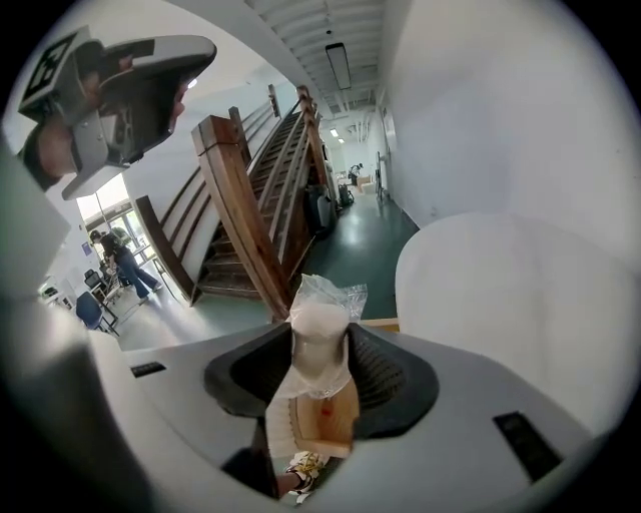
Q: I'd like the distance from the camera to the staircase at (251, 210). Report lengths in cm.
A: About 77.8 cm.
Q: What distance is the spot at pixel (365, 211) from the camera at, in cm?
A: About 296.1 cm.
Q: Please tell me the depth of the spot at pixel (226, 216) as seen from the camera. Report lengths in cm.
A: About 72.5 cm.
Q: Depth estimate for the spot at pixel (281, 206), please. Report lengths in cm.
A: About 124.5 cm.
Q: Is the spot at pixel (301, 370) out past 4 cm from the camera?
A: Yes.
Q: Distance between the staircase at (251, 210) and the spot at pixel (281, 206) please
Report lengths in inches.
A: About 19.6 in.
